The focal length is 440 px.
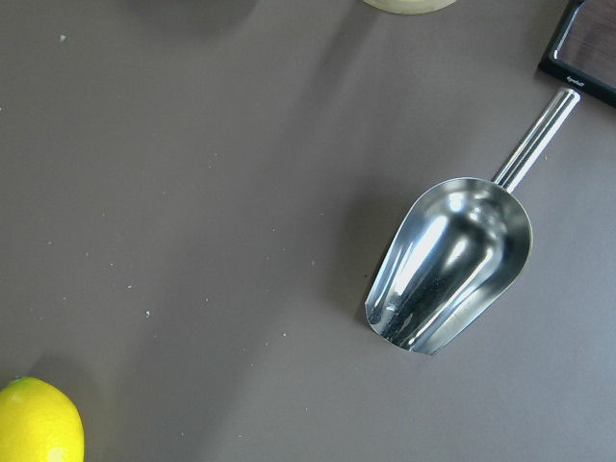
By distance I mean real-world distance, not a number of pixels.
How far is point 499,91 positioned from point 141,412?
0.410 m

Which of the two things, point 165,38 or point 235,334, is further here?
point 165,38

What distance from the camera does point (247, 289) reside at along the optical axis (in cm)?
37.1

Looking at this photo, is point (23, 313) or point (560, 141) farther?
point (560, 141)

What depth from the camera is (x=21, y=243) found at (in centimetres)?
37.0

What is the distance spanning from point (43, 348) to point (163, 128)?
0.207 metres

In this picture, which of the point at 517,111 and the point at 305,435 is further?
the point at 517,111

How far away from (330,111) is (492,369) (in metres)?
0.258

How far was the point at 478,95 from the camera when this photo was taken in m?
0.398

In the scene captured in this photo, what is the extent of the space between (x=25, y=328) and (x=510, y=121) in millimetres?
448

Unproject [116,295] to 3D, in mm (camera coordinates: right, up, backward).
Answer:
(-159, -55, -367)

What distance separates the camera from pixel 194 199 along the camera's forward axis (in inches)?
14.93

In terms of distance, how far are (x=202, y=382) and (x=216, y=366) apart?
17 mm

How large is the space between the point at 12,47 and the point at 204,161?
20.2 centimetres

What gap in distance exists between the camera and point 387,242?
380 mm

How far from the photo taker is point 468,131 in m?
0.394

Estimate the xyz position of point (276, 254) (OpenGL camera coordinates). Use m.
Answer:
(-0.027, -0.021, -0.375)

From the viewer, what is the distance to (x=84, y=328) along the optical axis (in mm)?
363

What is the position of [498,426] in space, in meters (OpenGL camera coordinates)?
(0.154, -0.161, -0.362)

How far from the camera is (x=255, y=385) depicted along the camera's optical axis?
0.361m

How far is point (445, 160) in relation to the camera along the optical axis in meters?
0.390
